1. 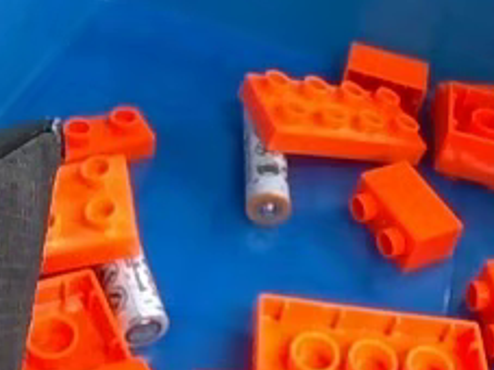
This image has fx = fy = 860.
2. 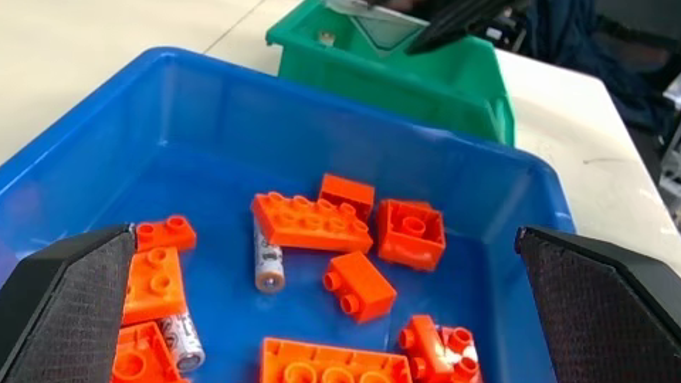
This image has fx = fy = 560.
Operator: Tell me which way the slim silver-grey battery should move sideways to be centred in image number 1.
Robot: right
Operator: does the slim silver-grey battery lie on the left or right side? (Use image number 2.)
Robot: left
